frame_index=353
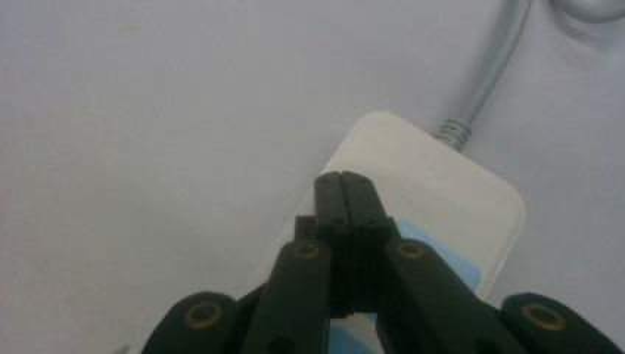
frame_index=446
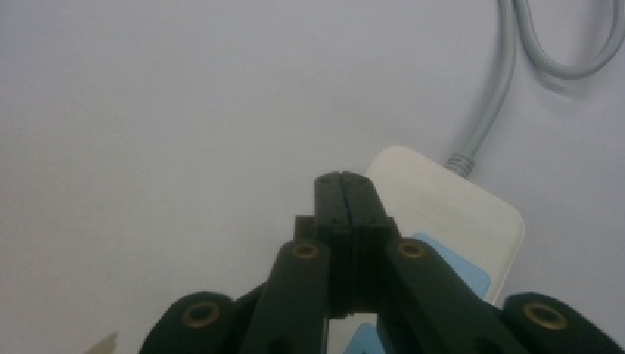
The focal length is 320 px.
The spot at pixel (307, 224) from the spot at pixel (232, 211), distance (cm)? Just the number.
9.0
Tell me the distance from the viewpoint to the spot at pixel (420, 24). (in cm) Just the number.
21.2
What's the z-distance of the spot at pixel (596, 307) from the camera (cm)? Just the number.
14.7
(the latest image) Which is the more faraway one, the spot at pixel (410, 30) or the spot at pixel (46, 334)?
spot at pixel (410, 30)
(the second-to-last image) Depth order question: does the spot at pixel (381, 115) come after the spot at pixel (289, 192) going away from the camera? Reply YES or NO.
NO.
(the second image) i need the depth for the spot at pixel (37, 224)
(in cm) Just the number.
17.1
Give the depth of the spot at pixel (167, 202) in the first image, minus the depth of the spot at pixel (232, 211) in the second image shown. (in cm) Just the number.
-2.7
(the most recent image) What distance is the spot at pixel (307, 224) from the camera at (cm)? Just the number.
9.1
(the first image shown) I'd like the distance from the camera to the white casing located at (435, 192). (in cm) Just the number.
11.3
